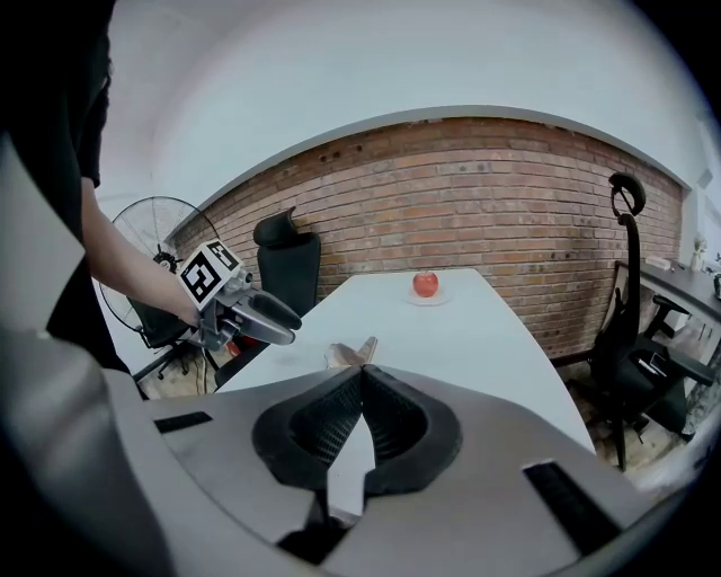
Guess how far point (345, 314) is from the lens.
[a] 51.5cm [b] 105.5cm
[a]
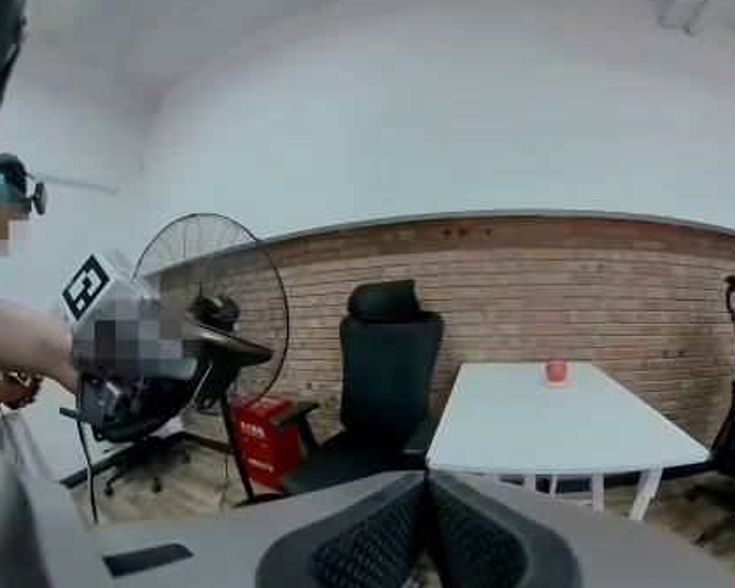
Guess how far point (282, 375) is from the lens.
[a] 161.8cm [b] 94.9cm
[a]
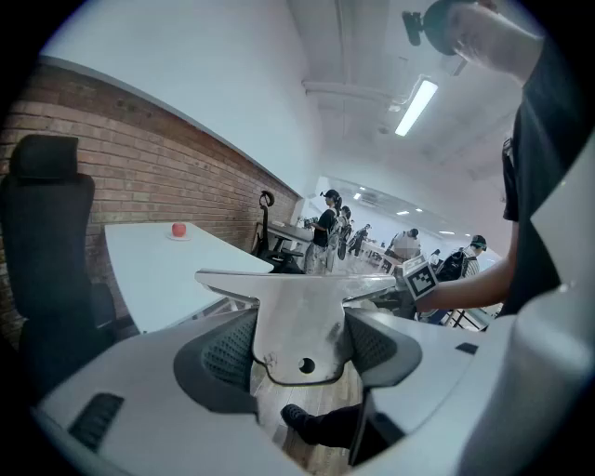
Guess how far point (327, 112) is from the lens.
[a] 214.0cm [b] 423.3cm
[a]
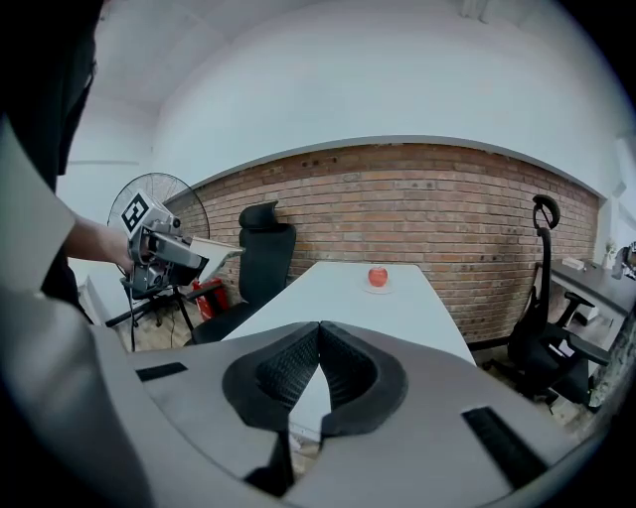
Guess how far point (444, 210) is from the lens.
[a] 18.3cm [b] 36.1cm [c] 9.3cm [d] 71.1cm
[d]
